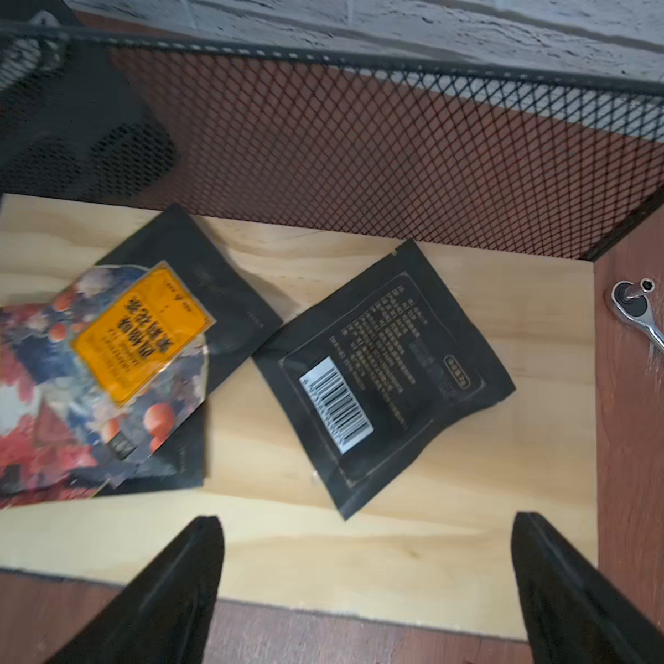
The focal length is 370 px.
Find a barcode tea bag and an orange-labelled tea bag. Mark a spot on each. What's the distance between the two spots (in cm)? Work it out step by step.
Barcode tea bag: at (384, 374), depth ~ 16.1 cm
Orange-labelled tea bag: at (138, 340), depth ~ 15.8 cm
Difference across the image ~ 10.5 cm
Depth difference = 16.1 - 15.8 = 0.3 cm
Distance = sqrt(difference across the image**2 + depth difference**2) = sqrt(10.5**2 + 0.3**2) = 10.5 cm
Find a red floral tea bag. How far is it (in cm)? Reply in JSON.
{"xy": [27, 459], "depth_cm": 15.3}
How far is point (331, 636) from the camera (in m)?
0.294
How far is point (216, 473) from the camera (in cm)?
15.5
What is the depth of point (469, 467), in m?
0.157
